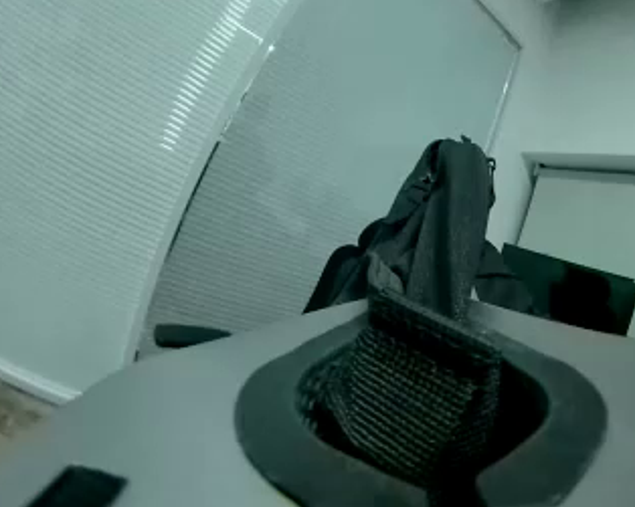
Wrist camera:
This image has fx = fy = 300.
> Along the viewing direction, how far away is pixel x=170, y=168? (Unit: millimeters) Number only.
1000
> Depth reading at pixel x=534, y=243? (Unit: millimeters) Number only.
1525
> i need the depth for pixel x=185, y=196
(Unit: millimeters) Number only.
1043
